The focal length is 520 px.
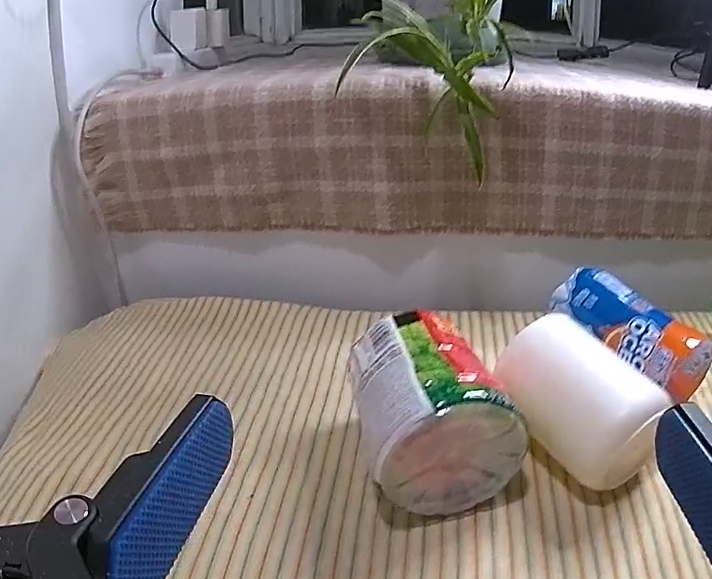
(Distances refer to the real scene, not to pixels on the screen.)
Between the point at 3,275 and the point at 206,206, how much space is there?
20.2 centimetres

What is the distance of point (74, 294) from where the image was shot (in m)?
0.477

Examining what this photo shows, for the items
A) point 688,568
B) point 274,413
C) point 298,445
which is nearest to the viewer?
point 688,568

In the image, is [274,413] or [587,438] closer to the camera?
[587,438]

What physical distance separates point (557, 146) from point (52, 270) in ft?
1.559

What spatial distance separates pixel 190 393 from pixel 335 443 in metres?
0.117

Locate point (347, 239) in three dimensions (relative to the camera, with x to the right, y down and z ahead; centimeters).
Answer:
(-0.8, -4.4, 45.5)

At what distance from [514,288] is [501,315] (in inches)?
1.69

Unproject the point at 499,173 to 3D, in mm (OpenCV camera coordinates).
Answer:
(117, -95, 403)

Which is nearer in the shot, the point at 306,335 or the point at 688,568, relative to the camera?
the point at 688,568

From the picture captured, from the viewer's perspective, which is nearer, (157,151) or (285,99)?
(285,99)

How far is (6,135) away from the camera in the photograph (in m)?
0.358

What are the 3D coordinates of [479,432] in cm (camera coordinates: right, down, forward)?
(5.7, 6.8, 23.3)

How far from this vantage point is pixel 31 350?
40.9 centimetres

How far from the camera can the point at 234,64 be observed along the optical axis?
1.878ft

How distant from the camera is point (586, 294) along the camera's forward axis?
0.339m

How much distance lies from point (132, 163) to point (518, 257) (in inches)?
14.40

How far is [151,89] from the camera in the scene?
0.430 meters

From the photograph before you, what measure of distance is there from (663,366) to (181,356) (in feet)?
1.154

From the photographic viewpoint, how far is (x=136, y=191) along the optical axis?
0.455 metres

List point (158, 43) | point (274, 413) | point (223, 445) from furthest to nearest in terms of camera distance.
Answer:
point (158, 43) > point (274, 413) > point (223, 445)

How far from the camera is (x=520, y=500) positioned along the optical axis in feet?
0.860

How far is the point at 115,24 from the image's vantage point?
1.558 feet
